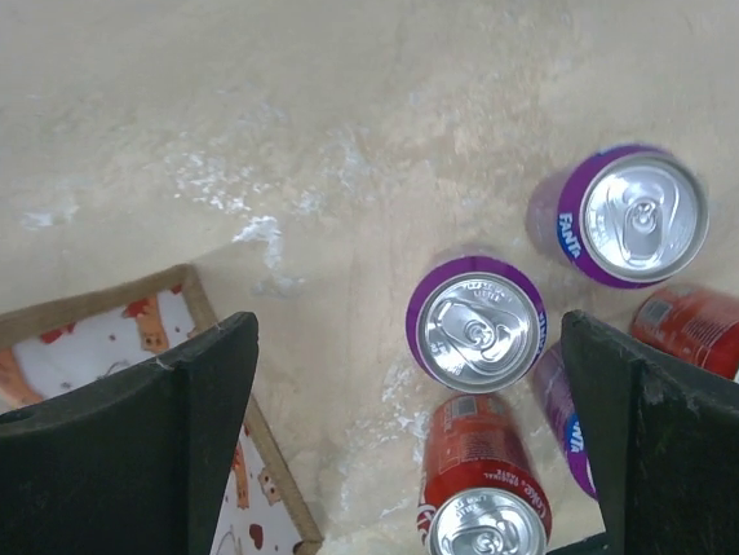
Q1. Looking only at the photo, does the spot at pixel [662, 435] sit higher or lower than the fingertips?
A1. lower

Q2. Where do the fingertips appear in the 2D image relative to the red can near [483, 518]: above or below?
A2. above

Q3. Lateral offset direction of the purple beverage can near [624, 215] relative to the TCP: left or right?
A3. right

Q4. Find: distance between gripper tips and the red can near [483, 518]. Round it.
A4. 0.13 metres

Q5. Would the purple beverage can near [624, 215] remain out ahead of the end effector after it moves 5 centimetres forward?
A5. yep

